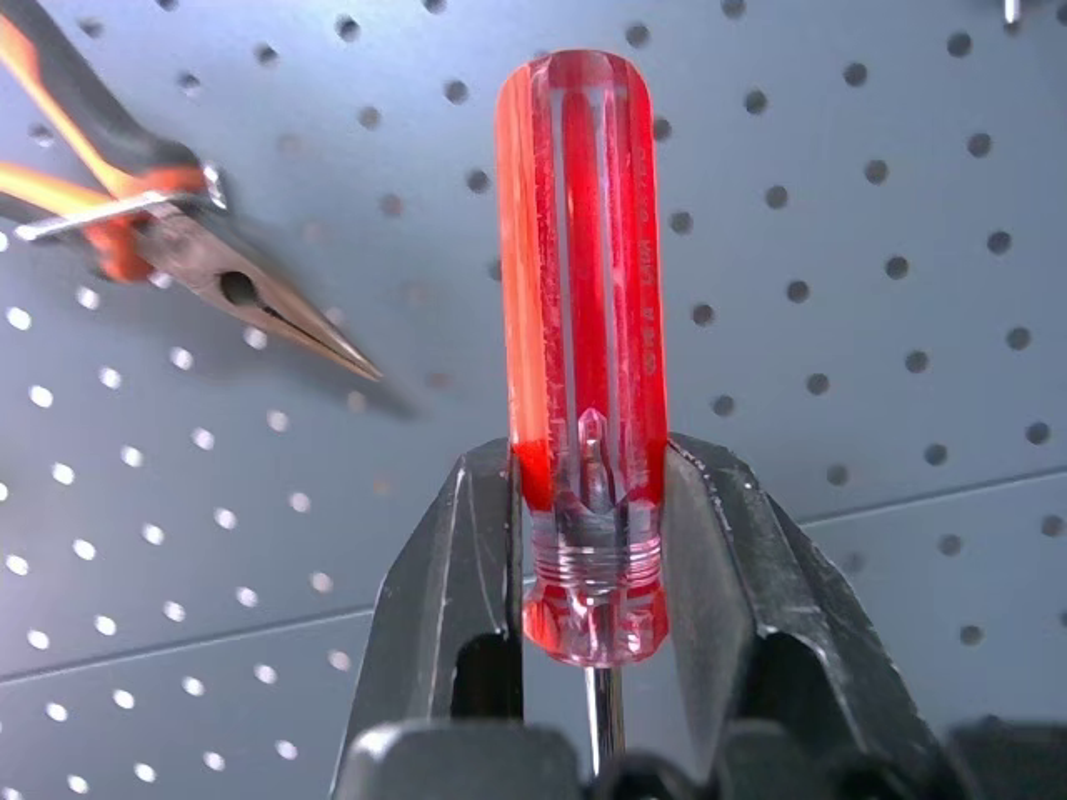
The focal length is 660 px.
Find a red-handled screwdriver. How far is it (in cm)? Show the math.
Position in the image: (579, 254)
Edges: (509, 413), (665, 405)
Size in the image = sqrt((665 - 509)^2 + (413 - 405)^2) = 156 px
Actual size: about 2.4 cm
Distance from the camera = focal length * actual size / size in the image = 660 * 2.4 / 156 = 10.2 cm
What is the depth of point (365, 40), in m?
0.198
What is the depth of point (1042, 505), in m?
0.209
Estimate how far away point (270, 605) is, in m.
0.224
